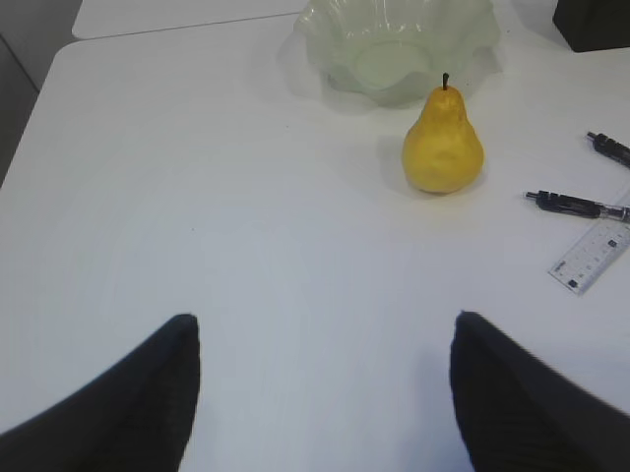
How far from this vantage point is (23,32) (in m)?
1.21

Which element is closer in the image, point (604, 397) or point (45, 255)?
point (604, 397)

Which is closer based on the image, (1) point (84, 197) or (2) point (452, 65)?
(1) point (84, 197)

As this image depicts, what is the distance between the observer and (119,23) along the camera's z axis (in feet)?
2.27

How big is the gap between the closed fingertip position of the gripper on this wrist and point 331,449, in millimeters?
233

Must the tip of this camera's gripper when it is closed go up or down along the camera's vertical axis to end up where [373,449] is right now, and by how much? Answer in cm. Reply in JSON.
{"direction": "down", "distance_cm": 11.8}

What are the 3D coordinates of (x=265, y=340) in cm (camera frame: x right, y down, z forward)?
(-3.8, 9.3, 37.3)

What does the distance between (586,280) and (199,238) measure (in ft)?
1.06

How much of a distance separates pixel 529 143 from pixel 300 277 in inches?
10.30

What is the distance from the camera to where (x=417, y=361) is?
1.155ft

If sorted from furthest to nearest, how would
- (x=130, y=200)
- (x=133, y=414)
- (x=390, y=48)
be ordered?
(x=390, y=48)
(x=130, y=200)
(x=133, y=414)

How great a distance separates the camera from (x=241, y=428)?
0.33 meters

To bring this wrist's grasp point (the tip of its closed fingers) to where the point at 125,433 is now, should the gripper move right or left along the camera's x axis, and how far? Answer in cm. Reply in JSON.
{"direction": "left", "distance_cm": 3.3}

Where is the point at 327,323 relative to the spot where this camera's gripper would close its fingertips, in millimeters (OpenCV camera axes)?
(7, 48, 257)

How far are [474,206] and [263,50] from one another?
34.4 cm

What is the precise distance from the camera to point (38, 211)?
0.48 m

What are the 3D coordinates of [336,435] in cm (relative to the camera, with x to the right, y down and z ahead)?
(1.4, 14.4, 32.6)

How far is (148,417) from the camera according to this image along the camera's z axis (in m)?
0.09

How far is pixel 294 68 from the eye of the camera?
1.929 feet

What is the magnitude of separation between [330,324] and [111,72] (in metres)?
0.45

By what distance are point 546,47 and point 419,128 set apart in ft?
0.86

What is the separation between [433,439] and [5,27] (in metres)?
1.36

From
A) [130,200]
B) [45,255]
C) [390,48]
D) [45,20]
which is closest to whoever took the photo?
[45,255]

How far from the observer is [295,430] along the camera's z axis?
330 millimetres

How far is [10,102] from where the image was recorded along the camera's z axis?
128.8cm

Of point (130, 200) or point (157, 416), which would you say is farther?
point (130, 200)

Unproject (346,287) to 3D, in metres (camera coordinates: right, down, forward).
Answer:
(0.025, 0.055, 0.395)
